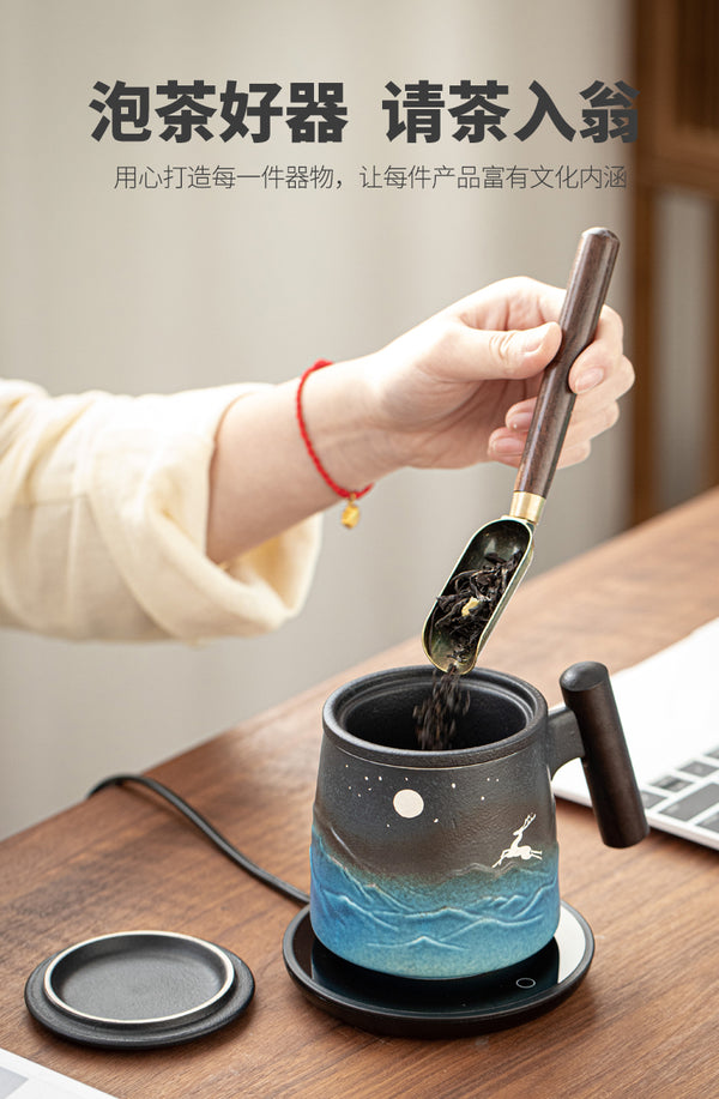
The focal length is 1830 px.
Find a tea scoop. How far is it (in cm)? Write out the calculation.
Location: (533, 481)
Edges: (451, 668), (612, 233)
Span in pixels = √((612 − 451)² + (668 − 233)²) = 464 px
Physical span ≈ 16.9 cm
Depth = focal length × physical span ÷ span in pixels = 1830 × 16.9 ÷ 464 = 66.7 cm
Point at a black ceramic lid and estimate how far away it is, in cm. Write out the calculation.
Location: (138, 989)
Edges: (25, 996), (253, 984)
Span in pixels = √((253 − 25)² + (996 − 984)²) = 228 px
Physical span ≈ 7.8 cm
Depth = focal length × physical span ÷ span in pixels = 1830 × 7.8 ÷ 228 = 62.6 cm
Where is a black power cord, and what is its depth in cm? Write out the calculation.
Location: (207, 832)
Edges: (114, 774), (308, 901)
Span in pixels = √((308 − 114)² + (901 − 774)²) = 232 px
Physical span ≈ 9.1 cm
Depth = focal length × physical span ÷ span in pixels = 1830 × 9.1 ÷ 232 = 71.8 cm
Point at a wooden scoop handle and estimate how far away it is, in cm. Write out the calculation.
Location: (567, 354)
Edges: (531, 493), (603, 229)
Span in pixels = √((603 − 531)² + (493 − 229)²) = 274 px
Physical span ≈ 10.4 cm
Depth = focal length × physical span ÷ span in pixels = 1830 × 10.4 ÷ 274 = 69.5 cm
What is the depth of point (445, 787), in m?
0.58
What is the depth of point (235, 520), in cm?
89.8
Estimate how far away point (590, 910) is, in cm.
66.8
